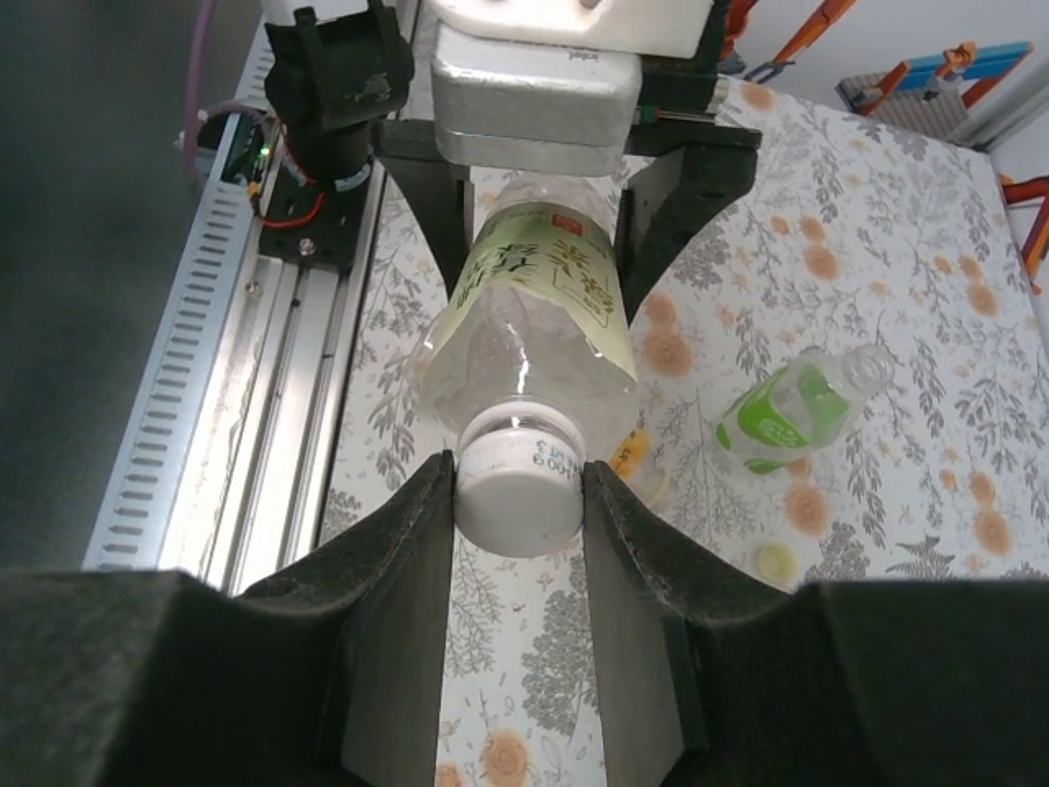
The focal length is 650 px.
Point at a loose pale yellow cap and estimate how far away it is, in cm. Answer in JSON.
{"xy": [774, 563], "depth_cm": 50.7}
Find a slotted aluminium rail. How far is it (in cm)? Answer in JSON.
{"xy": [213, 361], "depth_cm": 45.1}
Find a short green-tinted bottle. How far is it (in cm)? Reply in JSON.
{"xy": [787, 410], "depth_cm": 43.9}
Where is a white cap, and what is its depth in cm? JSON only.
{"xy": [522, 492], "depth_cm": 14.1}
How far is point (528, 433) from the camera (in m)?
0.145
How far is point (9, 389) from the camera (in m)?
0.410
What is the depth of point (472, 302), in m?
0.179
